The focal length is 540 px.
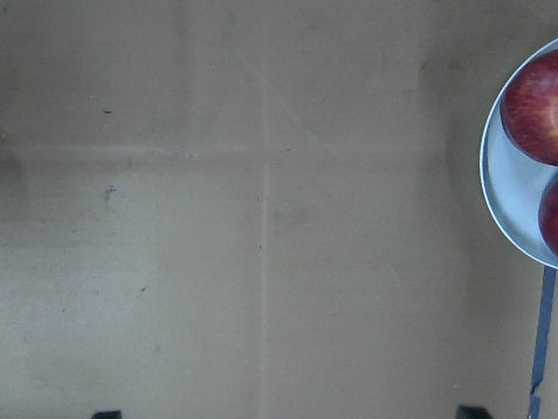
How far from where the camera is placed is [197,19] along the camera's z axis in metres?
0.40

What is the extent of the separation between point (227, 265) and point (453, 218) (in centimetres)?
18.1

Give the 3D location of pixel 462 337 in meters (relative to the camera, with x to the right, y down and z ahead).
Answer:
(0.150, 0.105, 0.452)

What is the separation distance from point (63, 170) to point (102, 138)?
3.9 centimetres

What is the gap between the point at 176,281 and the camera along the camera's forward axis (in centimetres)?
42.7

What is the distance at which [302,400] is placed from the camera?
45.1 cm

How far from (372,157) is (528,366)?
22.1cm

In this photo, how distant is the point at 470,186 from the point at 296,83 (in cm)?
15.7

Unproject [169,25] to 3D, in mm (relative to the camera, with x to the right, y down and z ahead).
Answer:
(-80, -135, 397)

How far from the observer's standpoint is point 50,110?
0.40 meters

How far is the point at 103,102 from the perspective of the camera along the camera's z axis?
15.81 inches

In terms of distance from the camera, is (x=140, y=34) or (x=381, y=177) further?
(x=381, y=177)

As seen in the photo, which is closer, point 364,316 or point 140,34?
point 140,34

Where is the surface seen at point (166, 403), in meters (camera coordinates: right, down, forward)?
(-0.093, 0.161, 0.443)

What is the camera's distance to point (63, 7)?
0.39 meters

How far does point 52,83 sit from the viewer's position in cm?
39.7

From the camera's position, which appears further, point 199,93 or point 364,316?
point 364,316

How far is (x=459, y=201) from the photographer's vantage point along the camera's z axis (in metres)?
0.43

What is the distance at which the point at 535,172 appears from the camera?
16.73 inches

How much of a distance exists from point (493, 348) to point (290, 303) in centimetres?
17.2

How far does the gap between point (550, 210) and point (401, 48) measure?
0.524 feet
